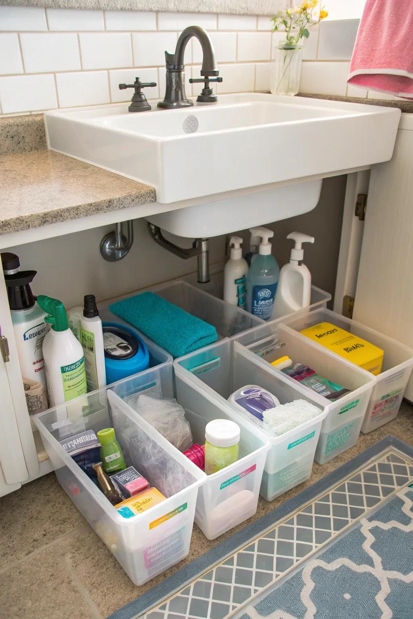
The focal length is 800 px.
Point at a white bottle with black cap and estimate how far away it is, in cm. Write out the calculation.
Location: (93, 344)
Opposite edges: (88, 294), (96, 387)
Size in pixels = √((96 − 88)² + (387 − 294)²) = 93 px
Actual size ≈ 20.5 cm
Distance = focal length × actual size ÷ size in pixels = 800 × 20.5 ÷ 93 = 176.3 cm
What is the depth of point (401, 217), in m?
1.887
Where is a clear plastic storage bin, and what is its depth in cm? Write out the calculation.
Location: (151, 525)
Opposite edges: (82, 399), (172, 564)
Size in pixels = √((172 − 82)² + (564 − 399)²) = 188 px
Actual size ≈ 37.8 cm
Distance = focal length × actual size ÷ size in pixels = 800 × 37.8 ÷ 188 = 160.9 cm
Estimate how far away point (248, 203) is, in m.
1.740
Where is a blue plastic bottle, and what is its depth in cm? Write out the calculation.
Location: (262, 278)
Opposite edges: (260, 317), (265, 228)
Size in pixels = √((265 − 260)² + (317 − 228)²) = 89 px
Actual size ≈ 23.2 cm
Distance = focal length × actual size ÷ size in pixels = 800 × 23.2 ÷ 89 = 208.5 cm
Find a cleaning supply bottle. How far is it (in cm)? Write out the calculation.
Location: (62, 355)
Opposite edges: (49, 297), (69, 398)
Size in pixels = √((69 − 49)² + (398 − 297)²) = 103 px
Actual size ≈ 21.6 cm
Distance = focal length × actual size ÷ size in pixels = 800 × 21.6 ÷ 103 = 167.8 cm
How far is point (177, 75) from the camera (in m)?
1.865
